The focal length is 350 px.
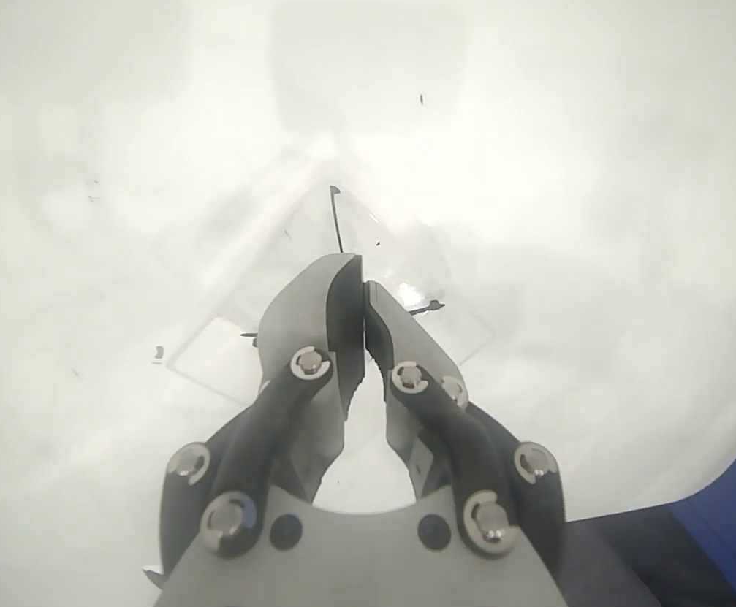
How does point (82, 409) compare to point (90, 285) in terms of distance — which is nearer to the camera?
point (90, 285)

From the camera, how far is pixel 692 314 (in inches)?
8.77

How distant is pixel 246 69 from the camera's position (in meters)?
0.120

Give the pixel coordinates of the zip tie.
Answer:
(337, 218)

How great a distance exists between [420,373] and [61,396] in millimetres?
199

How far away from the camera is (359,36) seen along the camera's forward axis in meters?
0.120

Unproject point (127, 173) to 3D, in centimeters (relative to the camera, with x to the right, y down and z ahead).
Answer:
(-9.3, -5.0, 13.0)

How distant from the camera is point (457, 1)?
4.69 inches

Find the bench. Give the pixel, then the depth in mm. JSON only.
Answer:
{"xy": [606, 123], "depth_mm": 150}

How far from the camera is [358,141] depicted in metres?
0.138

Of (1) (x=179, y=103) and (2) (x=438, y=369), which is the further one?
(1) (x=179, y=103)

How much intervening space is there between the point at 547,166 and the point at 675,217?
0.298 feet

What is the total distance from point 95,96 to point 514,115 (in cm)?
16.2

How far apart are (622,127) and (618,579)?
1.963 feet

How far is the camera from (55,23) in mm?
103

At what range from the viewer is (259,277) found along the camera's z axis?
161 mm

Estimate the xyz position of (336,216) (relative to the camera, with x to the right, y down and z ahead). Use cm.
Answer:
(-1.4, -3.8, 15.3)

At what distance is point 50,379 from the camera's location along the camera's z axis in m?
0.169

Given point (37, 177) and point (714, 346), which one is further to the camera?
point (714, 346)
